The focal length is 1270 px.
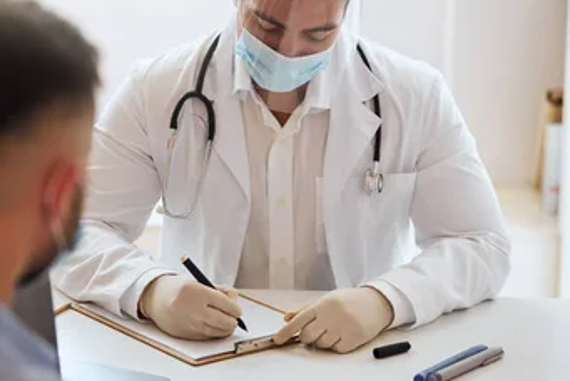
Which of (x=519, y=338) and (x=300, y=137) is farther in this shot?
(x=300, y=137)

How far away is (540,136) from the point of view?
3.65m

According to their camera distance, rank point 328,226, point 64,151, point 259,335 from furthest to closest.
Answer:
point 328,226
point 259,335
point 64,151

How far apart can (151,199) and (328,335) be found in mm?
545

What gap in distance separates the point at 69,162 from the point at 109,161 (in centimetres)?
114

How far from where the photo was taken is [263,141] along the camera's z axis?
85.2 inches

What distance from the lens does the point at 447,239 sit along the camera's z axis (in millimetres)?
2056

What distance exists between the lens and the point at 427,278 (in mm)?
1899

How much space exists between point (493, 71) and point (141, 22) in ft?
3.49

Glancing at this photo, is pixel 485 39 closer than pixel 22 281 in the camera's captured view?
No

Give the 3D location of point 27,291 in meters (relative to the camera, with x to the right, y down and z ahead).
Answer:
(-0.30, 0.12, 1.48)

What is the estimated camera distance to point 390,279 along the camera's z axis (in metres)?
1.87

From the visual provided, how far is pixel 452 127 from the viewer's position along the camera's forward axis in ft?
7.08

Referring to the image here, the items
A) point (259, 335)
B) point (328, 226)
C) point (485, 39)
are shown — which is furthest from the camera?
point (485, 39)

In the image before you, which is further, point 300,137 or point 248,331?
point 300,137

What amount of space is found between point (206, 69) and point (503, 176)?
1.80 m

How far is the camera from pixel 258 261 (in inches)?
87.8

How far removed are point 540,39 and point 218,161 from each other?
69.3 inches

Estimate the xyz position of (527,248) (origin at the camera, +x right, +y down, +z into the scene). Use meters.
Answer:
(0.65, 0.15, 3.38)

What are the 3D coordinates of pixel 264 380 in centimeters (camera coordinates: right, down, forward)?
(-3, 25, 167)

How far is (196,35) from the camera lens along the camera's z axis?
150 inches

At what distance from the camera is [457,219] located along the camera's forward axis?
209cm

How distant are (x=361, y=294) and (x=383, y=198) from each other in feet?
1.22
